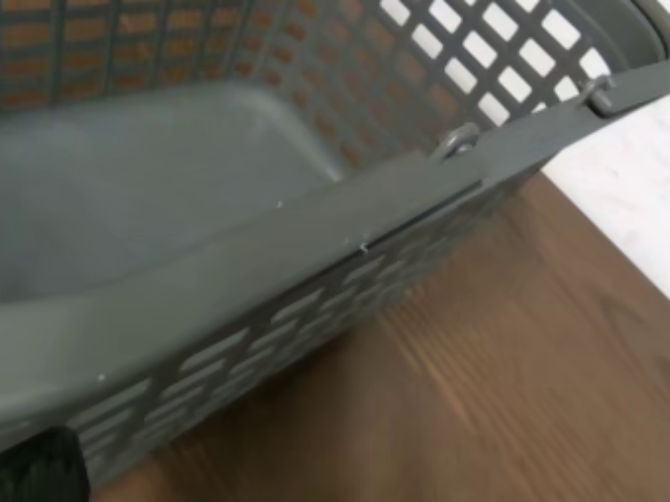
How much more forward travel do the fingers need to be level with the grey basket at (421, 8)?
~0.388 m.
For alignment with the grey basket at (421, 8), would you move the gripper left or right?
Right.
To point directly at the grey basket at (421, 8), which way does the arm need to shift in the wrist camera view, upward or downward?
Up.
